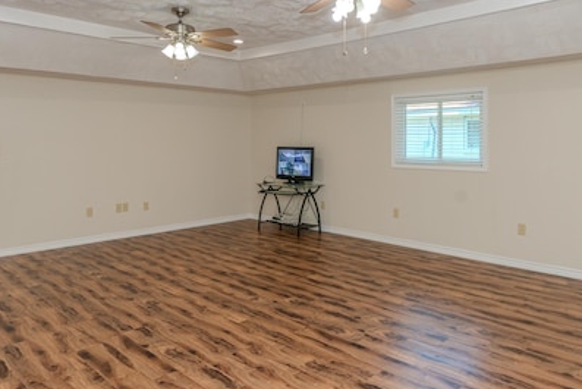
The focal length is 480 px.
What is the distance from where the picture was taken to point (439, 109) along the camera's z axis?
6.41m

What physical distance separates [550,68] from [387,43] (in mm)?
1693

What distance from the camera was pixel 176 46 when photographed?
457 cm

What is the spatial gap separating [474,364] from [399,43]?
369 cm

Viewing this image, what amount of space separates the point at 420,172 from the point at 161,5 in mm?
3857

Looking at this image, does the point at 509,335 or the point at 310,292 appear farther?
the point at 310,292

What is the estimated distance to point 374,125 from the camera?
6997 mm

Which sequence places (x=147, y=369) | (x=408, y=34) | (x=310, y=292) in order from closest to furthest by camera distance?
1. (x=147, y=369)
2. (x=310, y=292)
3. (x=408, y=34)

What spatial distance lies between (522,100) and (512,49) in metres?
0.80

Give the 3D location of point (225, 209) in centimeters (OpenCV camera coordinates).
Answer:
(-117, 26, 841)

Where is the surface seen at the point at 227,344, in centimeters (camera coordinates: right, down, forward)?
(-44, 104, 329)

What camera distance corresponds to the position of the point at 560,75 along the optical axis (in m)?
5.38

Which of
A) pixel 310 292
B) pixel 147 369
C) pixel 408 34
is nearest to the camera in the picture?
pixel 147 369

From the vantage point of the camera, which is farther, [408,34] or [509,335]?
[408,34]

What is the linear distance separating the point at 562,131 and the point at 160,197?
530 cm

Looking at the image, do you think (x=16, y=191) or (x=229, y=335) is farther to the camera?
(x=16, y=191)

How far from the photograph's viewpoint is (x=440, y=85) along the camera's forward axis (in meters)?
6.29

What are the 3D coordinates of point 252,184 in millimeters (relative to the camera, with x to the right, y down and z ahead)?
(-712, -182, 8778)

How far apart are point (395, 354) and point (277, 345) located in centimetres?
77

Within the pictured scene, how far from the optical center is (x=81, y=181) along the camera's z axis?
6398 millimetres

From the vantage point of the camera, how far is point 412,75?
6.23 m

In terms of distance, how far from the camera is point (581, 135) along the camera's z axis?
529cm

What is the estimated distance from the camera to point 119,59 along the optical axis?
588 centimetres
